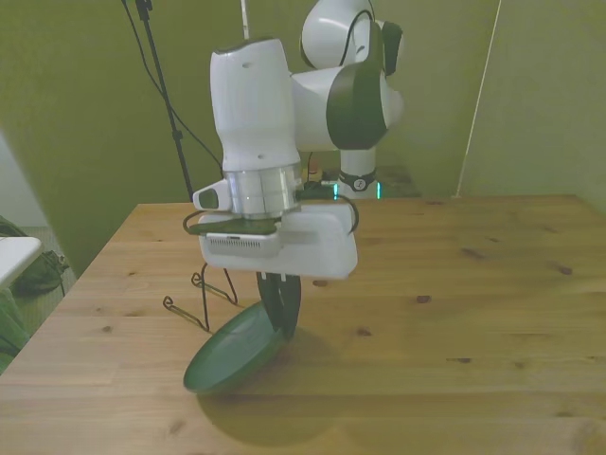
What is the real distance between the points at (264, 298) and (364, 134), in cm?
22.8
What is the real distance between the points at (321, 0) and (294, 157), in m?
0.347
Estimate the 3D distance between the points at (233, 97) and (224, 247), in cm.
18.2
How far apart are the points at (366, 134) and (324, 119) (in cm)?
5.0
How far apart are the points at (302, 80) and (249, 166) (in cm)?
13.2
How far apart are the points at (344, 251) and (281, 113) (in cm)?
15.3
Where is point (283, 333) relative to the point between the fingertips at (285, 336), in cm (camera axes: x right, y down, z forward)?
-0.2, -0.8, -1.5
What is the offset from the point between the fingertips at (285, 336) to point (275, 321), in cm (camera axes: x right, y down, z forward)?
-1.2, -2.2, -1.4
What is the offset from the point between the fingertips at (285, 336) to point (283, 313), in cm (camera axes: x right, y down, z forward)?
-0.1, -3.5, -2.5
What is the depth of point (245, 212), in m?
0.387
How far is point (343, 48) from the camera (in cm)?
54.4
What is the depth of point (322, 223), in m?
0.377
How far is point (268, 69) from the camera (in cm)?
35.2
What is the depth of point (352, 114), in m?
0.392
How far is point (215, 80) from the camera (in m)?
0.362
